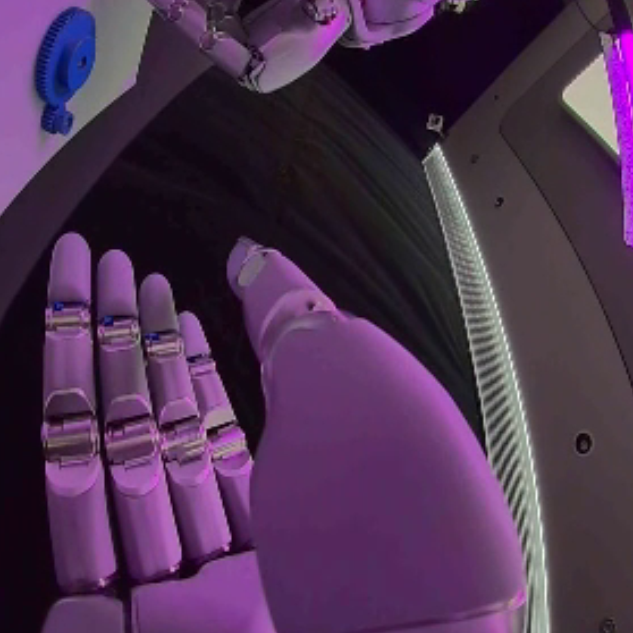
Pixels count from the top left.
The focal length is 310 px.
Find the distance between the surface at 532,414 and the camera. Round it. Roughly 140 cm.
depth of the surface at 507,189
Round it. Roughly 200 cm.
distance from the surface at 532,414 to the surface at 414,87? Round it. Roughly 242 cm.
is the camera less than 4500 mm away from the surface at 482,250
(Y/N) Y.
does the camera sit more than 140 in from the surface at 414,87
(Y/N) N.
